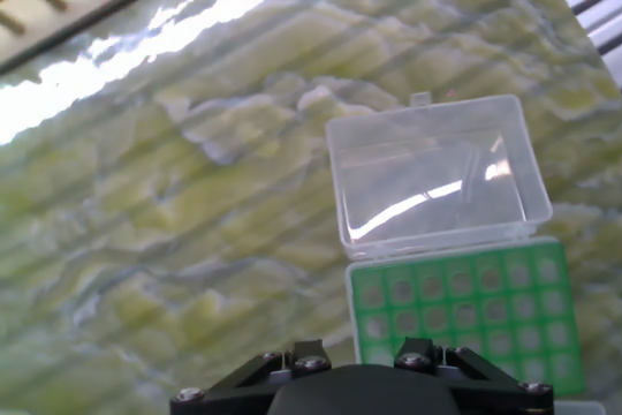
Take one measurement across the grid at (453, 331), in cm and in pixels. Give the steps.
Physical size ≈ 12.0 cm
Edges: (359, 343), (574, 316)
Size in the image = sqrt((574 - 359)^2 + (343 - 316)^2) = 217 px
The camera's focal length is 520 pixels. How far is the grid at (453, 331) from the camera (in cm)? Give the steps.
Distance = focal length * physical size / size in the image = 520 * 12.0 / 217 = 28.8 cm
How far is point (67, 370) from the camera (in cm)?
41.0
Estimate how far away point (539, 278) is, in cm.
29.2
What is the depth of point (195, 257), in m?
0.418
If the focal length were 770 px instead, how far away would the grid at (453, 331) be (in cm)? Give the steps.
Distance = focal length * physical size / size in the image = 770 * 12.0 / 217 = 42.6 cm
